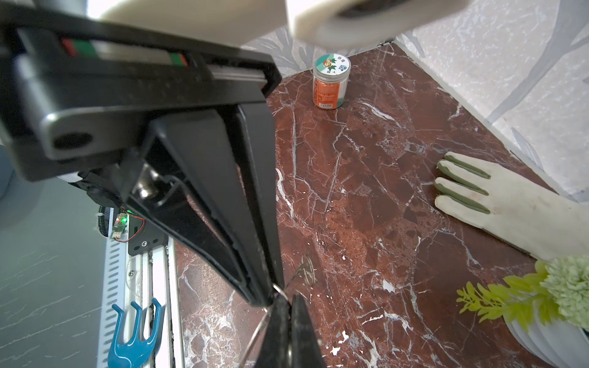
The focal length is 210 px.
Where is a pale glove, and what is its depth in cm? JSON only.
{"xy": [494, 200], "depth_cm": 37.3}
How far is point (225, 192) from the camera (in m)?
0.074
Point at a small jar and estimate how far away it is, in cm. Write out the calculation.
Location: (332, 68)
Opposite edges: (313, 77), (346, 85)
Size in the image = √((346 - 313)² + (85 - 77)²) = 34 px
Physical size ≈ 7.8 cm
Distance = focal length · physical size / size in the image = 210 · 7.8 / 34 = 48.2 cm
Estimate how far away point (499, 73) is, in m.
0.449
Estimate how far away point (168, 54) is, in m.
0.068
